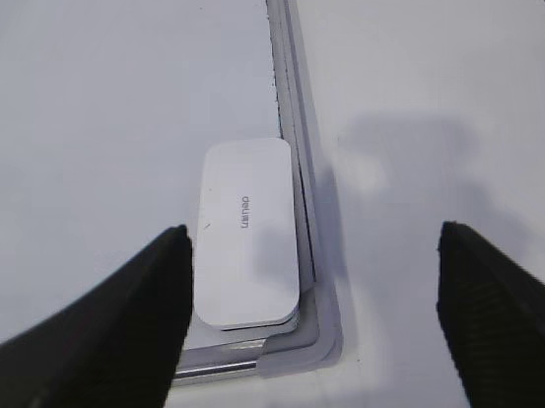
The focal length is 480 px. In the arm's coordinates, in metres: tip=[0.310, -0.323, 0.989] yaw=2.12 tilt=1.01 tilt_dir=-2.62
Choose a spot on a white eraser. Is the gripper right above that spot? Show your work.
White eraser: at (246, 231)
Where the gripper would land: (297, 380)
Offset right in the image: about -0.031 m
Offset up in the image: about 0.079 m
Image right, in the arm's axes = (cos(yaw), sin(yaw)) = (cos(2.12), sin(2.12)) = (-0.522, 0.853)
Image up, in the arm's axes = (-sin(yaw), cos(yaw)) = (-0.853, -0.522)
Move = offset right * image right + offset up * image up = -0.031 * (-0.522, 0.853) + 0.079 * (-0.853, -0.522) = (-0.051, -0.068) m
Target = tip + move = (0.310, -0.323) + (-0.051, -0.068) = (0.259, -0.391) m
Distance to move = sqrt((-0.051)^2 + (-0.068)^2) = 0.085 m
Lined up (within 0.02 m)? 0.085 >= 0.02, so no
